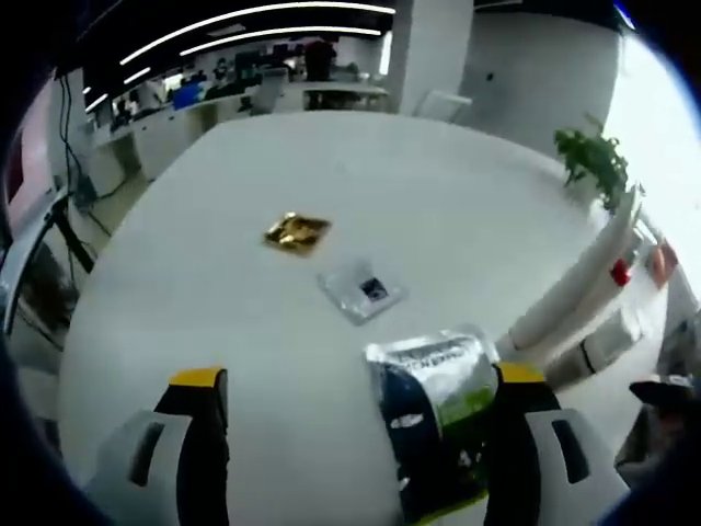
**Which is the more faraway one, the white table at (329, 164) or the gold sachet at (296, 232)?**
The white table

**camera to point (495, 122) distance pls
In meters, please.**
2.224 meters

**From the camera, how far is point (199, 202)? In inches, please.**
12.2 inches

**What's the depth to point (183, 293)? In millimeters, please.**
196 millimeters

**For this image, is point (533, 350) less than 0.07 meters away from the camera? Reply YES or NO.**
NO

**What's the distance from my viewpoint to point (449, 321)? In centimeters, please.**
20.0 centimeters

